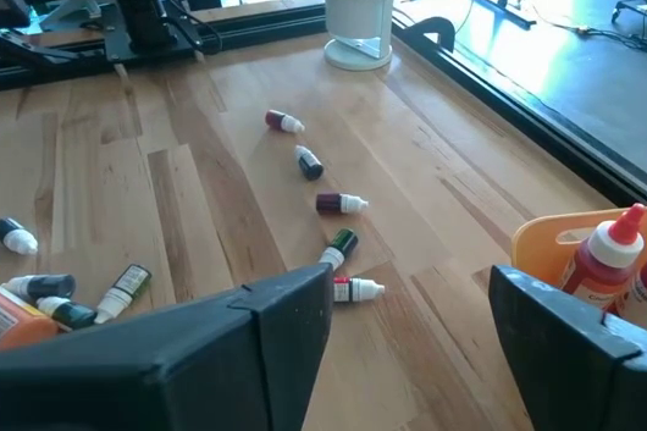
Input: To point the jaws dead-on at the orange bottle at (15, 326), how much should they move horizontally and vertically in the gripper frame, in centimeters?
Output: left 24.9, down 10.4
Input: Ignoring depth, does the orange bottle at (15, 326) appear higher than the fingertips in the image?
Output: no
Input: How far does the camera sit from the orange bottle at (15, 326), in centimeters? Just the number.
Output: 25.6
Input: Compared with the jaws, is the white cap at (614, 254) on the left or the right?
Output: right
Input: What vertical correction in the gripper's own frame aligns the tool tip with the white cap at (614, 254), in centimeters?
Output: down 5.1
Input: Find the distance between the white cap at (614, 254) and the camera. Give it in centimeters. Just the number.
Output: 23.6
